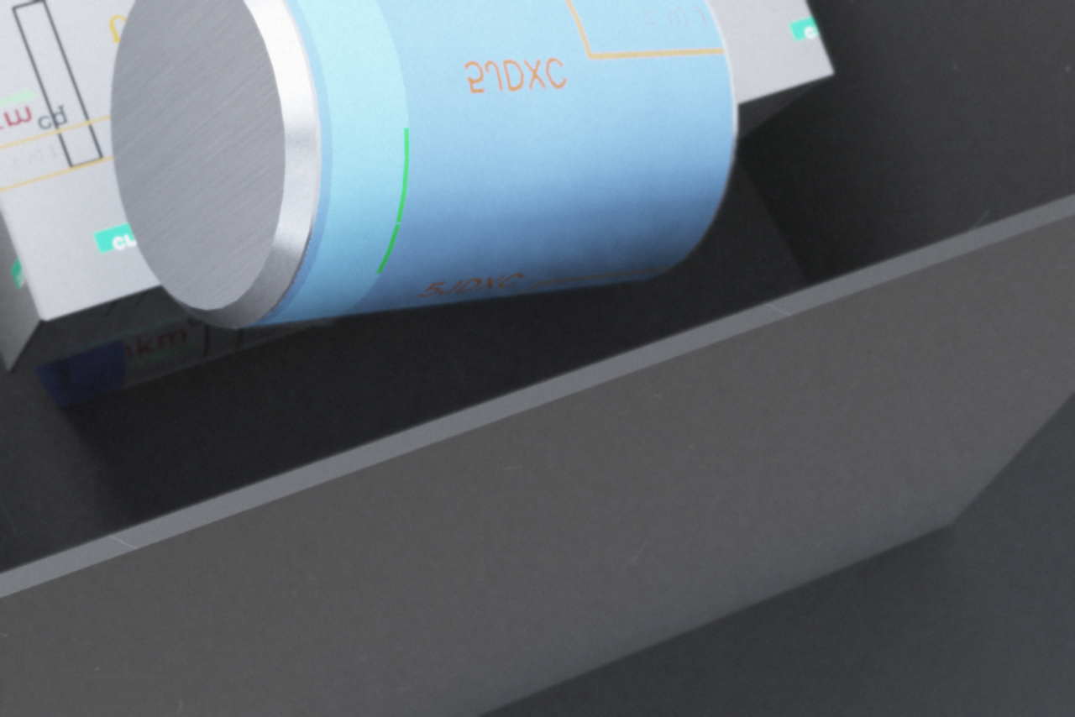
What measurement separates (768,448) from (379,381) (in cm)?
17.2

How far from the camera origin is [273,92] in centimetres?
43.1

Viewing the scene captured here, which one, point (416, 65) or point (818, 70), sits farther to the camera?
point (818, 70)

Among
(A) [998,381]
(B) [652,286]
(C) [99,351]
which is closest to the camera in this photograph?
(A) [998,381]

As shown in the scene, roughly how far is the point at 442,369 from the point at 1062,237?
0.235 m

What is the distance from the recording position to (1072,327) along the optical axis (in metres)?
0.561

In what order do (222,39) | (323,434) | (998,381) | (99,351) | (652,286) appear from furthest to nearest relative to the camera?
(652,286) > (323,434) > (99,351) > (998,381) > (222,39)

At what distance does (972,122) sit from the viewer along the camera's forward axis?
61.6 centimetres

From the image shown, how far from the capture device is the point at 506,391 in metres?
0.684

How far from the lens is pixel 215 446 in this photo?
658 mm

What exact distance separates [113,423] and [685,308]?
17.2cm

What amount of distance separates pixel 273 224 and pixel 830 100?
0.911 feet

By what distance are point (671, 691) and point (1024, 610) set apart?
0.362 feet

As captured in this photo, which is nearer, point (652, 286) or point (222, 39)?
point (222, 39)

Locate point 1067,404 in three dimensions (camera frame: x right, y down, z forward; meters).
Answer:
(0.160, 0.014, 0.725)

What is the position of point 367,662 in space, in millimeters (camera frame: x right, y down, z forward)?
(-39, 69, 543)

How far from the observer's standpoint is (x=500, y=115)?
45.4 cm

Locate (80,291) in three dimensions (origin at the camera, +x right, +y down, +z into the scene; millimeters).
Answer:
(-98, -14, 514)

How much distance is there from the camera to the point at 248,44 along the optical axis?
0.436m

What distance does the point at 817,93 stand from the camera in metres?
0.682

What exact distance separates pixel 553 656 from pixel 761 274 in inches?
6.16

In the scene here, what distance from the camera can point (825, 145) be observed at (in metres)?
0.686

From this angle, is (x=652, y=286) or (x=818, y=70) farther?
(x=652, y=286)
